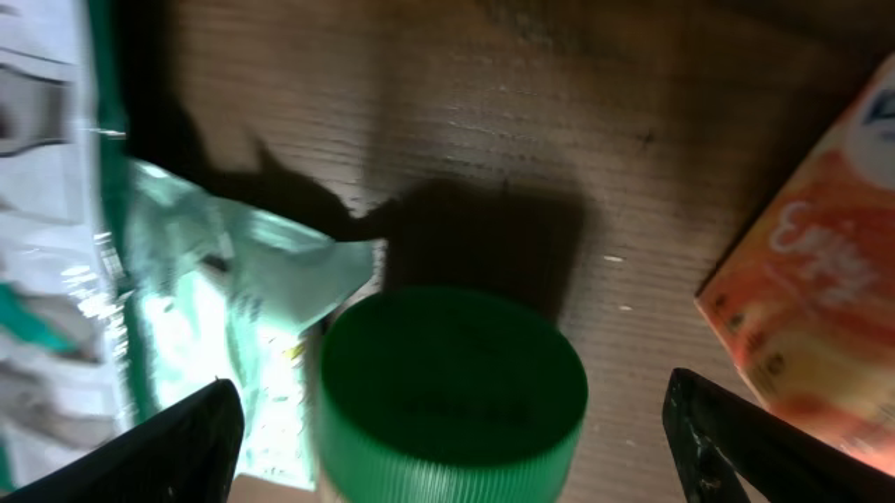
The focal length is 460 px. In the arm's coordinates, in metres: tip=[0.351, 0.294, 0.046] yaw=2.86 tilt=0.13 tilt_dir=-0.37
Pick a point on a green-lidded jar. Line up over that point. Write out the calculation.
Green-lidded jar: pixel (452, 396)
Going straight down, the gripper lands at: (442, 415)
Error right in the picture ≈ 0.002 m
Error up in the picture ≈ 0.001 m
Picture right, in the arm's axes = (cos(yaw), sin(yaw)) = (cos(2.86), sin(2.86)) = (-0.961, 0.278)
Picture up, in the arm's axes = (-sin(yaw), cos(yaw)) = (-0.278, -0.961)
Move = error right · picture right + error up · picture up = 0.002 · (-0.961, 0.278) + 0.001 · (-0.278, -0.961) = (-0.002, 0.000) m
Goal = tip + move = (0.351, 0.294) + (-0.002, 0.000) = (0.349, 0.294) m
Distance to move = √((-0.002)² + 0.000²) = 0.002 m
Lined up before moving (within 0.02 m)? 0.002 < 0.02, so yes
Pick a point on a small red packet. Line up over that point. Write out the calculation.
Small red packet: pixel (797, 295)
Going straight down, the gripper lands at: (442, 415)
Error right in the picture ≈ 0.076 m
Error up in the picture ≈ 0.021 m
Picture right, in the arm's axes = (cos(yaw), sin(yaw)) = (cos(2.86), sin(2.86)) = (-0.961, 0.278)
Picture up, in the arm's axes = (-sin(yaw), cos(yaw)) = (-0.278, -0.961)
Move = error right · picture right + error up · picture up = 0.076 · (-0.961, 0.278) + 0.021 · (-0.278, -0.961) = (-0.079, 0.001) m
Goal = tip + move = (0.351, 0.294) + (-0.079, 0.001) = (0.272, 0.295) m
Distance to move = √((-0.079)² + 0.001²) = 0.079 m
Lined up before moving (within 0.02 m)? 0.079 ≥ 0.02, so no
